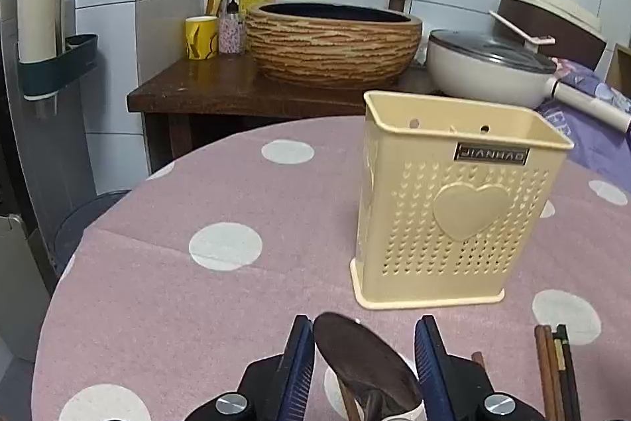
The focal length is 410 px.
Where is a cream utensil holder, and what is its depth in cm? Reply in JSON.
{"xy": [455, 212], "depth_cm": 27.2}
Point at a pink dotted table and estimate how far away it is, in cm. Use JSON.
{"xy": [204, 298], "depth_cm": 30.6}
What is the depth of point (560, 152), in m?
0.26
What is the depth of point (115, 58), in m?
0.69
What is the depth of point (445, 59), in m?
0.74
